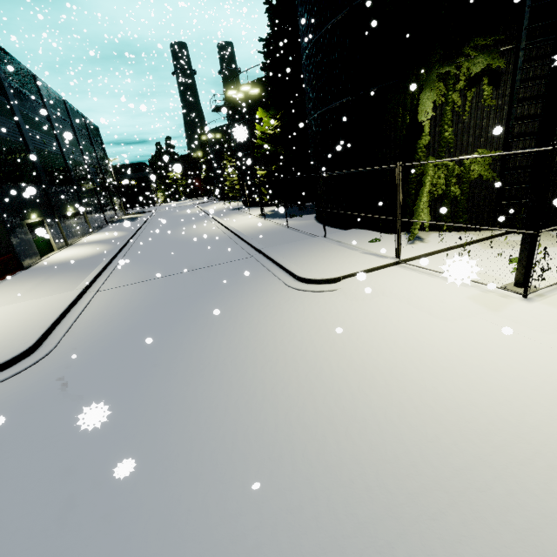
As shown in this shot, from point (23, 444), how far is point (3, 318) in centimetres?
692

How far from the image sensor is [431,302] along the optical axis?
6637 millimetres

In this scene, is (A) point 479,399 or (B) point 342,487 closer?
(B) point 342,487

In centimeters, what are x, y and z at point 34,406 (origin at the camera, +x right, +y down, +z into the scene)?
(-456, 240, 520)

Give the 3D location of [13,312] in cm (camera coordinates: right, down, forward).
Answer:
(-902, 117, 948)

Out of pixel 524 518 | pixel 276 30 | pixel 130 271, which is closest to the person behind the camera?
pixel 524 518

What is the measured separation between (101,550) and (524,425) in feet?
16.8

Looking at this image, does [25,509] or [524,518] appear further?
[25,509]

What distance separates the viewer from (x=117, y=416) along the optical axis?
467 cm

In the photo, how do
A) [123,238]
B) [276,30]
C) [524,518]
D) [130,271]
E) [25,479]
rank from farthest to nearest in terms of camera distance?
1. [123,238]
2. [276,30]
3. [130,271]
4. [25,479]
5. [524,518]

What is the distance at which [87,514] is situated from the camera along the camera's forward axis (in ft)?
10.7

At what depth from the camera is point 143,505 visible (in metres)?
3.28

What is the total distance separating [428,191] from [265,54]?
17732 millimetres

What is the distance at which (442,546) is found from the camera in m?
2.57

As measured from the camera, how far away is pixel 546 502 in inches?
109

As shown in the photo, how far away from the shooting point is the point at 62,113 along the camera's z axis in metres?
31.8

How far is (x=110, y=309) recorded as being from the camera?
30.5ft

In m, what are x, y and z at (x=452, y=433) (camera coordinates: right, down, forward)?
(2.24, 1.99, 3.58)

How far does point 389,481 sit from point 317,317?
3.99m

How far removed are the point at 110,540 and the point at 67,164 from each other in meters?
35.7

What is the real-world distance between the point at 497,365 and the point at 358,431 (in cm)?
273

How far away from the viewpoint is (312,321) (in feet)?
22.1

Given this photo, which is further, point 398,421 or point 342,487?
point 398,421
